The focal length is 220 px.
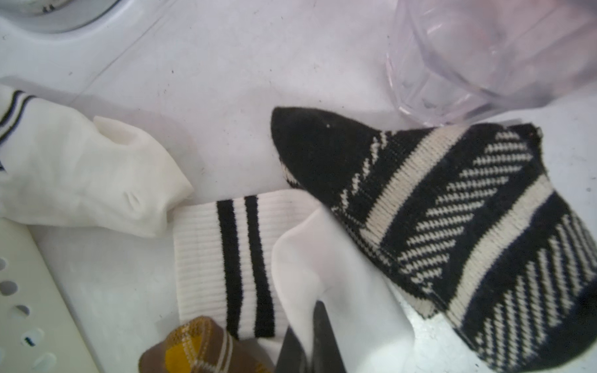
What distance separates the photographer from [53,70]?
5.63 inches

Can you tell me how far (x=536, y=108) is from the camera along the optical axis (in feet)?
0.35

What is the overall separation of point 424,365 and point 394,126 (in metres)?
0.12

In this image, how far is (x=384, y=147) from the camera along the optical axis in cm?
9.0

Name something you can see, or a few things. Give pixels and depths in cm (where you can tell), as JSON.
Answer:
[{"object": "white striped sock", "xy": [221, 261], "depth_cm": 12.6}, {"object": "clear cup", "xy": [490, 55]}, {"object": "black plaid sock", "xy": [455, 226], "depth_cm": 8.8}]

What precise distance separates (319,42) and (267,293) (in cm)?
13.1

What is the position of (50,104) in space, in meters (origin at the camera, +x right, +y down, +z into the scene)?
(-0.138, -0.043, 0.127)

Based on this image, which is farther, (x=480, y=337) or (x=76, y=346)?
(x=76, y=346)

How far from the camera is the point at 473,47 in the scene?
106 mm

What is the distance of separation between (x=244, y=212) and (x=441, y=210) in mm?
94

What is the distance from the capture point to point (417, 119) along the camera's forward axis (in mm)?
115

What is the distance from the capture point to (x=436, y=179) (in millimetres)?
90

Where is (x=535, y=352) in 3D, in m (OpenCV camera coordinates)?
(0.092, 0.061, 0.085)

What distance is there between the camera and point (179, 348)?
10.9 centimetres

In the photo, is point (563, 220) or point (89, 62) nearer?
point (563, 220)

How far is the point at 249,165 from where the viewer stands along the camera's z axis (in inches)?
5.00

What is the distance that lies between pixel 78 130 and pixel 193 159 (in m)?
0.06

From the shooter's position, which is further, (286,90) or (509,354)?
(286,90)
